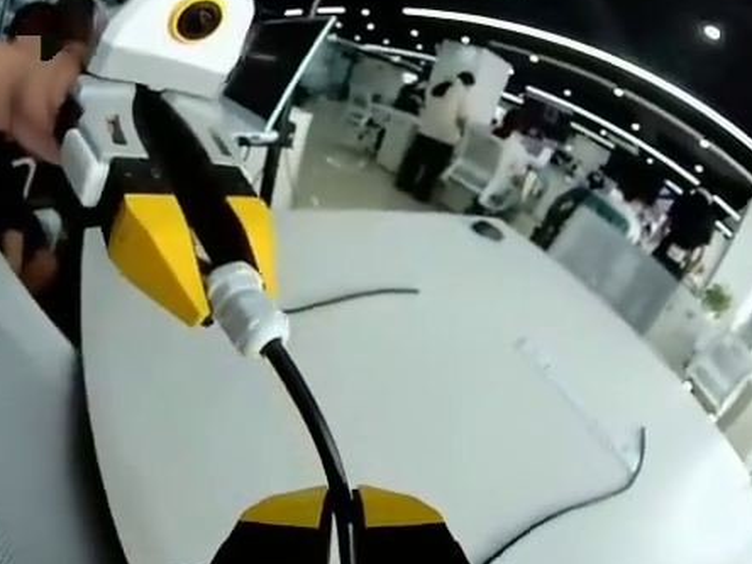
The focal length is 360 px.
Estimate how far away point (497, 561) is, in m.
0.25
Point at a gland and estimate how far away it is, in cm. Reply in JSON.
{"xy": [244, 310], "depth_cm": 10.7}
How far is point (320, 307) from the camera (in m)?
0.47
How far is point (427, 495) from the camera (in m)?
0.29
